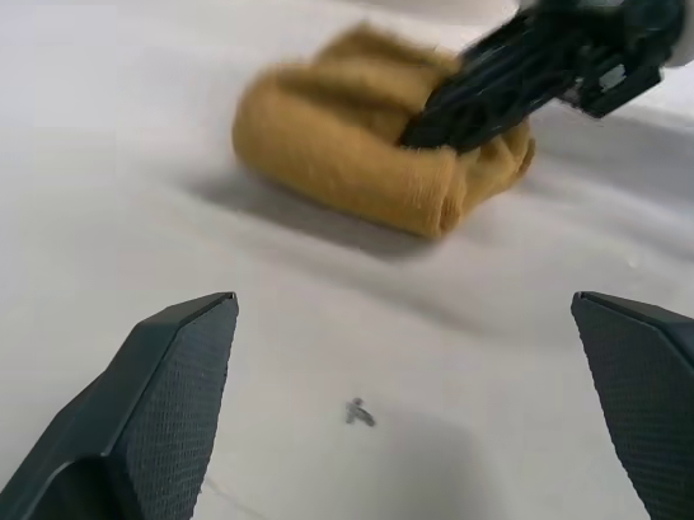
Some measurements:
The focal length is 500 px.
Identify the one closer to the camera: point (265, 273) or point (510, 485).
point (510, 485)
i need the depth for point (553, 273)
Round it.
about 0.16 metres
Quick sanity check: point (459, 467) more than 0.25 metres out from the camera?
no
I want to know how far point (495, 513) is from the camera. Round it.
about 0.11 metres
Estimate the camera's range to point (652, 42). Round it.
about 0.17 metres
